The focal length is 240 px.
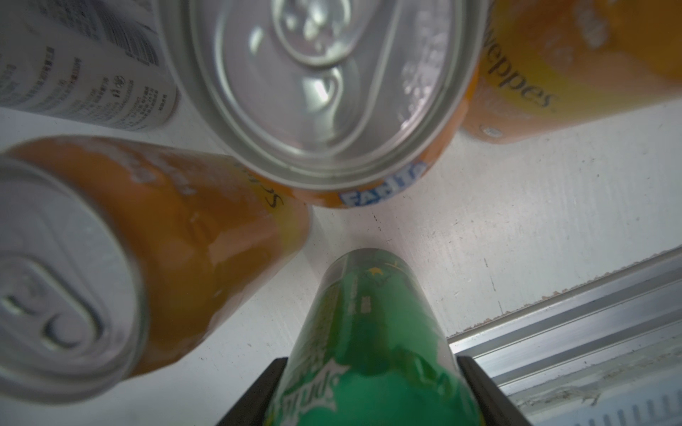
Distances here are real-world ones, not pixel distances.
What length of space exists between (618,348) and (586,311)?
42 millimetres

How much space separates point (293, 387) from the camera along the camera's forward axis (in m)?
0.063

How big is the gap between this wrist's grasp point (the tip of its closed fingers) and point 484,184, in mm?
127

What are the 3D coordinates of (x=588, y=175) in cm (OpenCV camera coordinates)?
(14.7, -3.1, 15.3)

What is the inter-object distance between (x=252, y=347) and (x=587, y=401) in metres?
0.269

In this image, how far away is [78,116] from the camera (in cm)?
11.3

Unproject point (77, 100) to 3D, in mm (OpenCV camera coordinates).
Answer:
(-124, -52, 106)

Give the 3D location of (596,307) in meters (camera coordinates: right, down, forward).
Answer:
(0.172, 0.055, 0.174)

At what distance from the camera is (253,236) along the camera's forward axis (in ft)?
0.306

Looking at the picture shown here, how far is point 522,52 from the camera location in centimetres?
7.5

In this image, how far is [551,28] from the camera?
6.4cm

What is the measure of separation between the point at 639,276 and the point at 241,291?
255 millimetres

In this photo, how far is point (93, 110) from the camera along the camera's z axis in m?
0.113

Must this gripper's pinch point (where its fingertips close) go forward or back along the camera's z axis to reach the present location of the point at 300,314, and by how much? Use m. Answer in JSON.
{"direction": "forward", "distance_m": 0.084}

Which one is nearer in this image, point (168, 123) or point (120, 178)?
point (120, 178)

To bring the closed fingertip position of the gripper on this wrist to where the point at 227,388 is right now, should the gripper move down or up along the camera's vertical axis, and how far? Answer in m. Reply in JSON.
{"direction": "down", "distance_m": 0.073}

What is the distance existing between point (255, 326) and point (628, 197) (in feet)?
0.890

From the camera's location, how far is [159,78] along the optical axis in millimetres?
131

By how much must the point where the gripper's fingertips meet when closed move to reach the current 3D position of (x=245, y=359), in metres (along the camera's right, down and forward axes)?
(-0.090, 0.047, 0.092)

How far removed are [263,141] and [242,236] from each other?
41 mm

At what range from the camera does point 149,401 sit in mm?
199

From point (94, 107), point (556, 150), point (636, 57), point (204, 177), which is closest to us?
point (636, 57)

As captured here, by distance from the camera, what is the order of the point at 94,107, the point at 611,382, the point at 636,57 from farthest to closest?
the point at 611,382 > the point at 94,107 > the point at 636,57

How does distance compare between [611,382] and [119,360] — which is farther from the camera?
[611,382]

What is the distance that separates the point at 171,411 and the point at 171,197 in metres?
0.231

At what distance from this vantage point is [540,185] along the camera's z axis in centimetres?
15.6

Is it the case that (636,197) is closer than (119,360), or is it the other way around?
(119,360)
